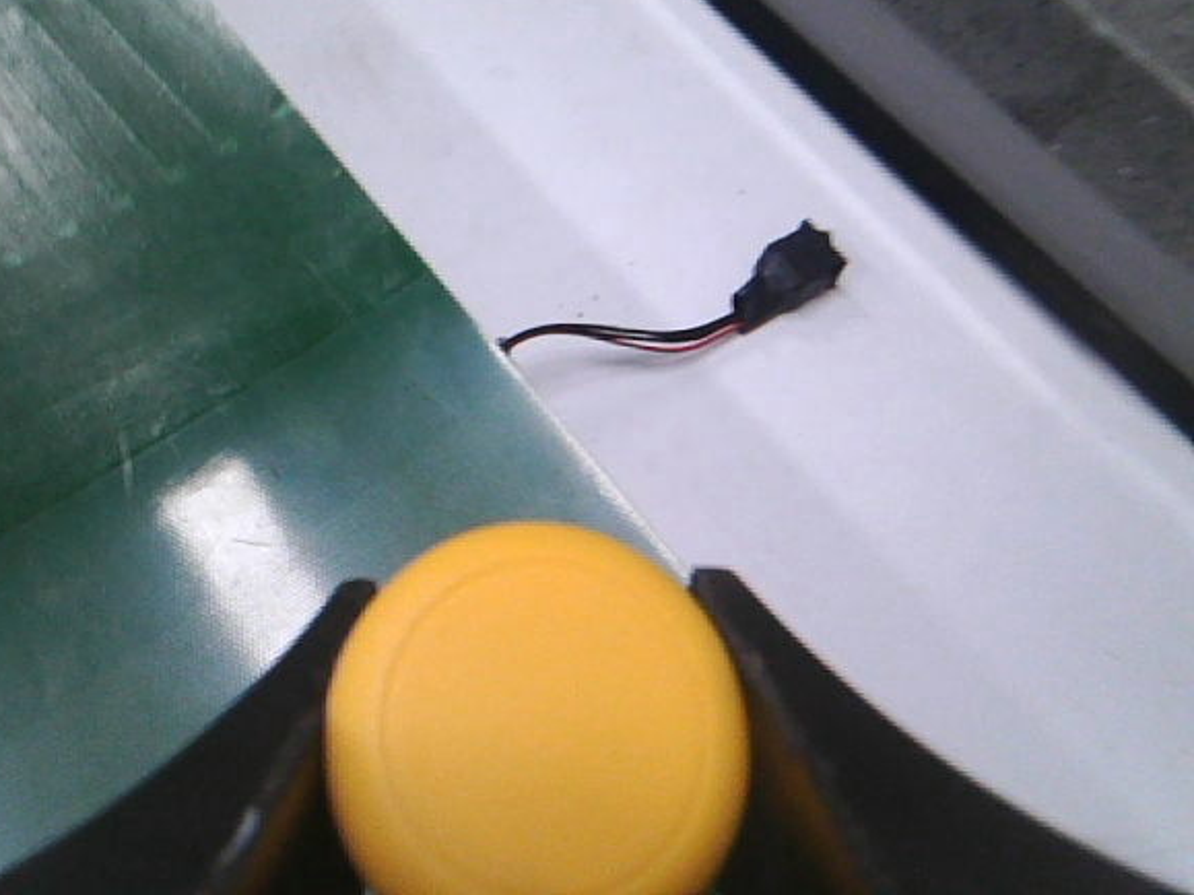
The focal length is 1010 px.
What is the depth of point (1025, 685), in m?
0.281
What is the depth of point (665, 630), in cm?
9.2
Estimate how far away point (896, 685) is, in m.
0.276
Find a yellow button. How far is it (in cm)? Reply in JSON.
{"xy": [541, 731], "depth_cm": 8.6}
